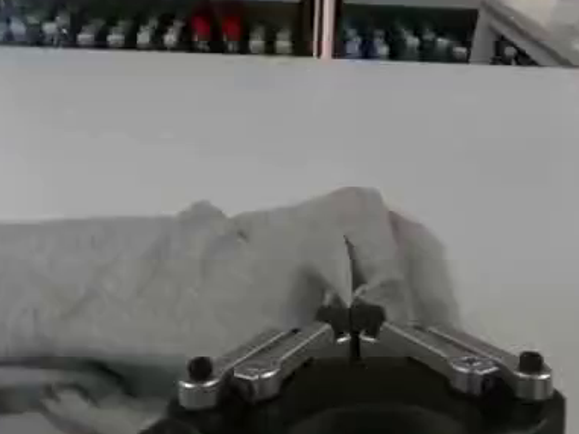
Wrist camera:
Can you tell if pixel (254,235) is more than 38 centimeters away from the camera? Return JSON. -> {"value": false}
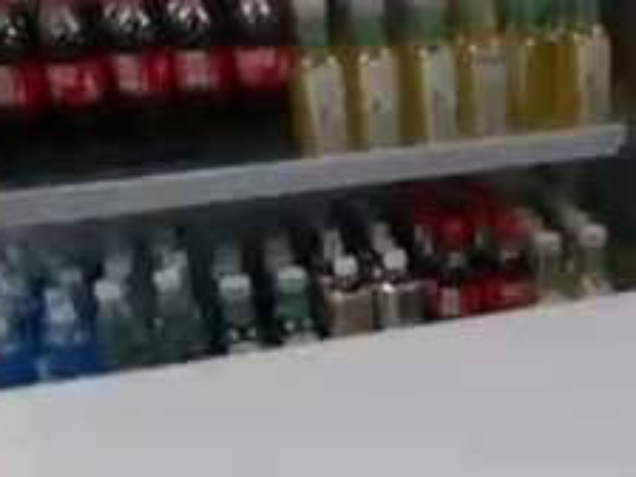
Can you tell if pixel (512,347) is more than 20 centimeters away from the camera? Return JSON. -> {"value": true}
